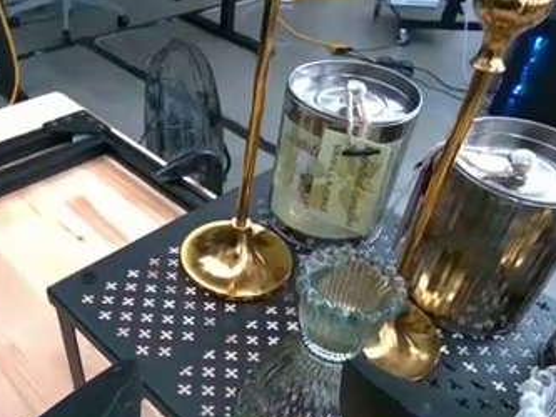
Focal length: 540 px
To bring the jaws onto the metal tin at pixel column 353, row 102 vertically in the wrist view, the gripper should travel 4.8 cm up.
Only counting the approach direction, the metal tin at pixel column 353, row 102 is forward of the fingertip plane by 21.2 cm.
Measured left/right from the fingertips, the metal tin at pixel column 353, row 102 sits 7.1 cm right.
